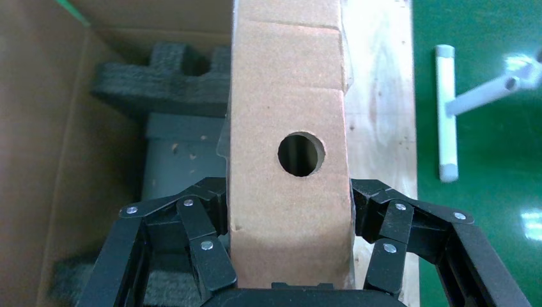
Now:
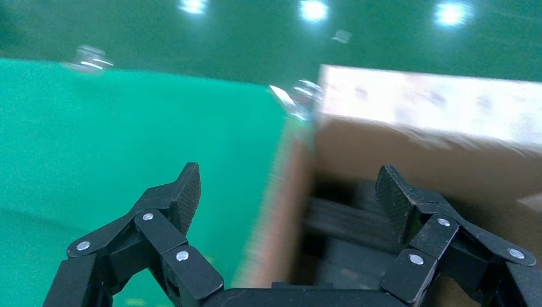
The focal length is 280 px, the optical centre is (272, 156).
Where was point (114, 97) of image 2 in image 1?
out of view
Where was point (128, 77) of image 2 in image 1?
out of view
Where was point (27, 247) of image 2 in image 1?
out of view
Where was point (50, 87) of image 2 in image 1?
out of view
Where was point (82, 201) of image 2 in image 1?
out of view
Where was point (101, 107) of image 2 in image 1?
out of view
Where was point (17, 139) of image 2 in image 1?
out of view
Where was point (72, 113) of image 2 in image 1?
out of view
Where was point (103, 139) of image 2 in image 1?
out of view
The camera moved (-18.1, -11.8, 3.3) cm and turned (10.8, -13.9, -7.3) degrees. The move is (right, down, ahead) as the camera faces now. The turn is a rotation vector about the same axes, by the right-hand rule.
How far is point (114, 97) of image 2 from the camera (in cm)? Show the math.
Match in image 1: out of view, so can't triangulate
Depth ≈ 61.7 cm
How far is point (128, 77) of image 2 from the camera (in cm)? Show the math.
Match in image 1: out of view, so can't triangulate
Depth ≈ 62.2 cm
